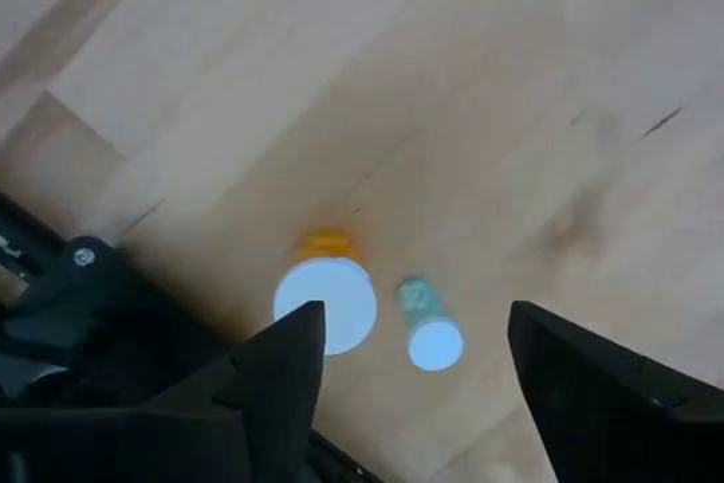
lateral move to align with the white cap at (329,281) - left 3 centimeters
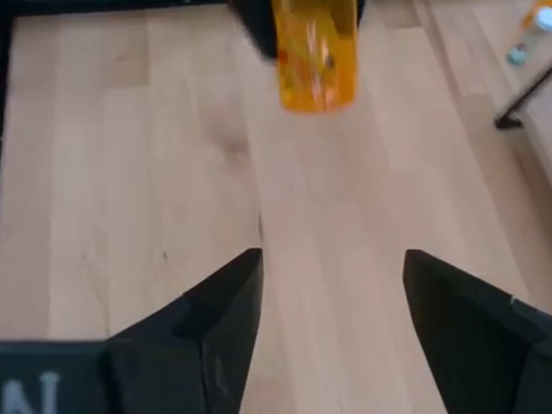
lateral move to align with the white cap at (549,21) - right 26 centimeters
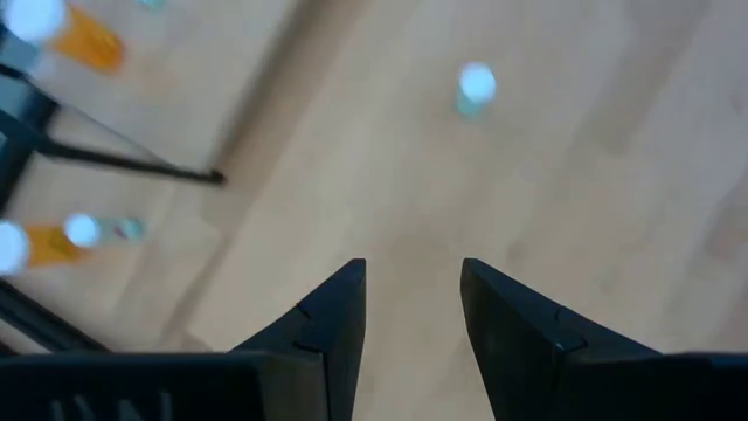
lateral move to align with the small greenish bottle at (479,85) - right 7 centimeters
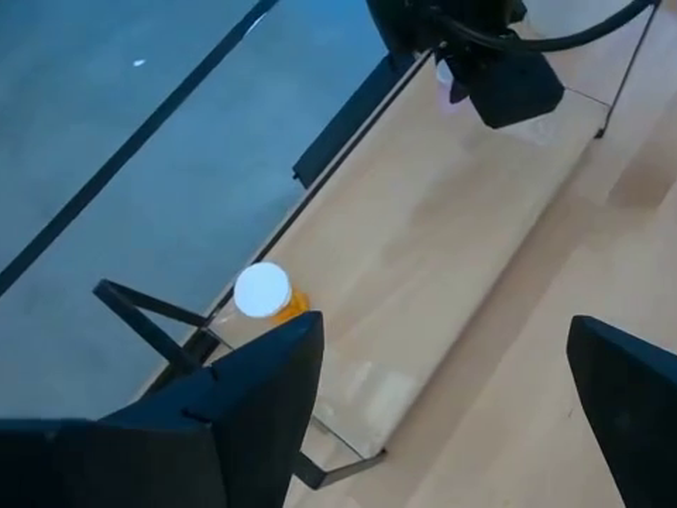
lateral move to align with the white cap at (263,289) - left 13 centimeters
